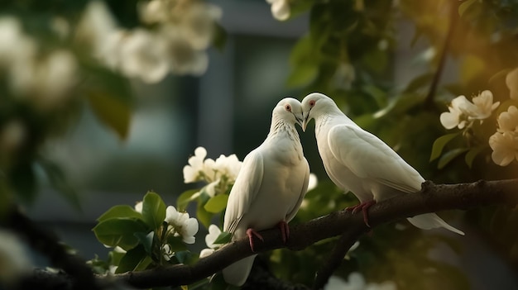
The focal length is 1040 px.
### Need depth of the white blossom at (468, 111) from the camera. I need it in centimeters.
143.3 cm.

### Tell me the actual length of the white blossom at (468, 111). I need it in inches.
3.3 in.

